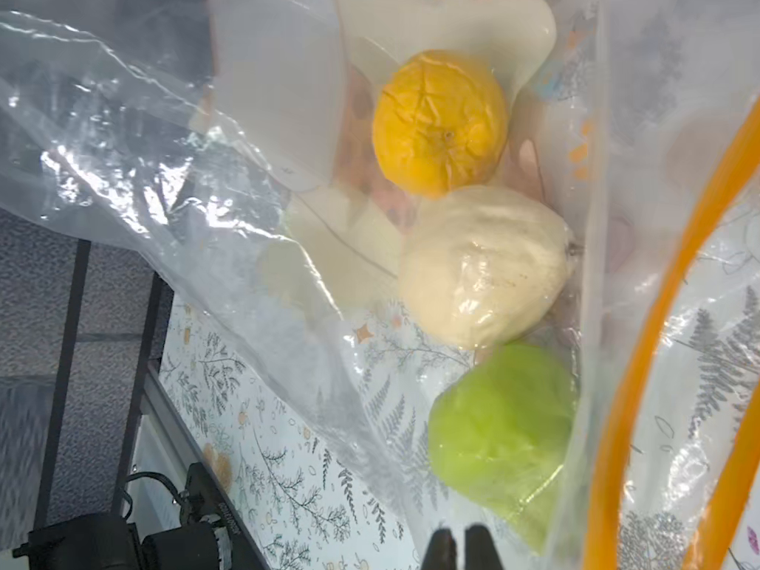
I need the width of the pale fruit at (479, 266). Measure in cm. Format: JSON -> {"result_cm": 6.8}
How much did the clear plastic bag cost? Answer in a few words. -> Can't tell from the photo.
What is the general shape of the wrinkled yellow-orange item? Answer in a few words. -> Roughly round.
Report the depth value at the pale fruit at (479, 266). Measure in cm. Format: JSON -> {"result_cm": 20.9}
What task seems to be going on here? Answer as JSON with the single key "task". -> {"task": "putting items into or taking them out of a clear plastic bag"}
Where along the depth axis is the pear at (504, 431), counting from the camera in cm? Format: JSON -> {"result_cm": 19.9}
